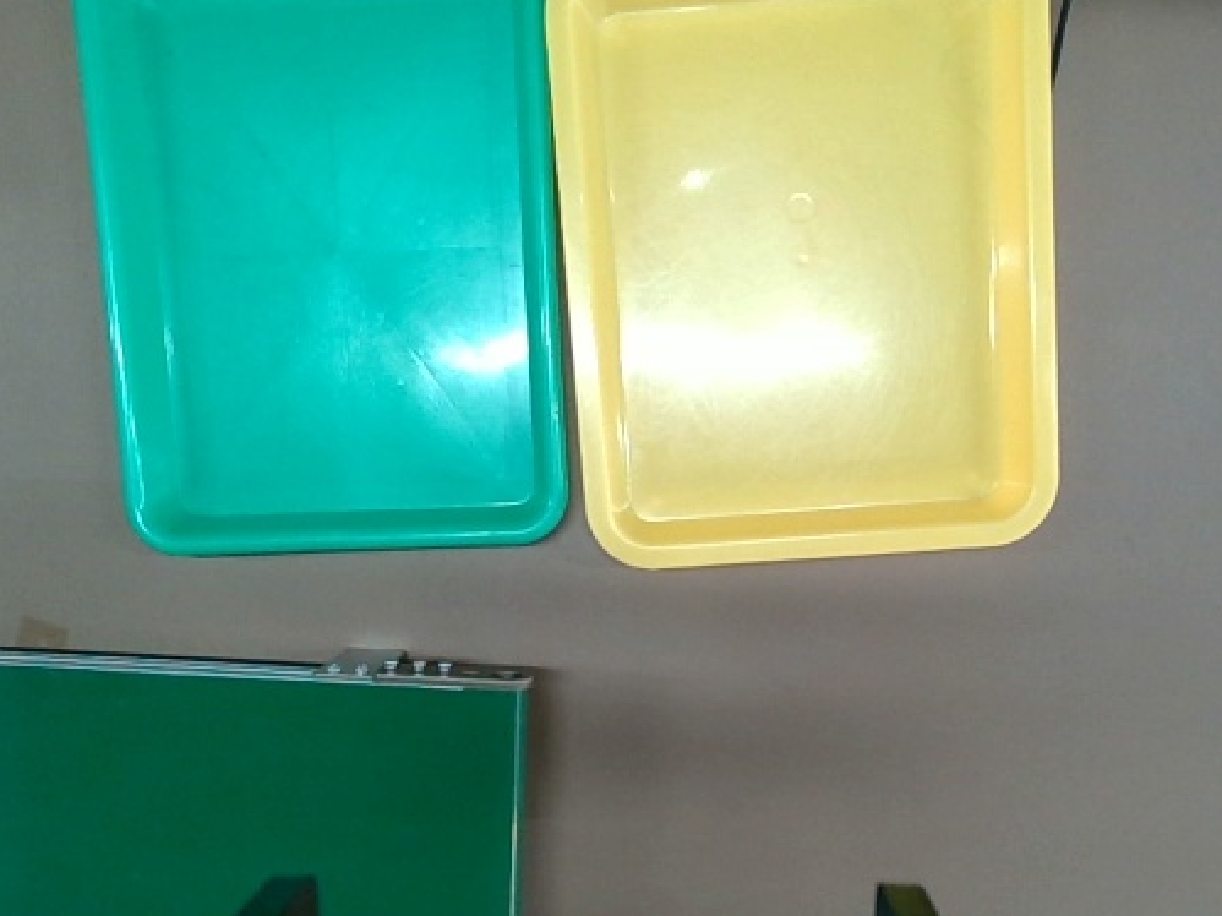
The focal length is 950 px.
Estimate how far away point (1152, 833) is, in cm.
58.3
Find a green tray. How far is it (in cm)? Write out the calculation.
Position in the image: (322, 148)
Endpoints: (103, 266), (553, 246)
Apparent size = sqrt((553 - 103)**2 + (266 - 246)**2) = 450 px
Actual size ~ 25.1 cm
Distance from the camera = focal length * actual size / apparent size = 950 * 25.1 / 450 = 53.0 cm
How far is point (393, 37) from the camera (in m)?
0.528
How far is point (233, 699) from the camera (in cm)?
50.4
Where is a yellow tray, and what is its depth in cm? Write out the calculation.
Position in the image: (804, 155)
Endpoints: (569, 270), (1052, 259)
Apparent size = sqrt((1052 - 569)**2 + (270 - 259)**2) = 483 px
Actual size ~ 26.3 cm
Distance from the camera = focal length * actual size / apparent size = 950 * 26.3 / 483 = 51.7 cm
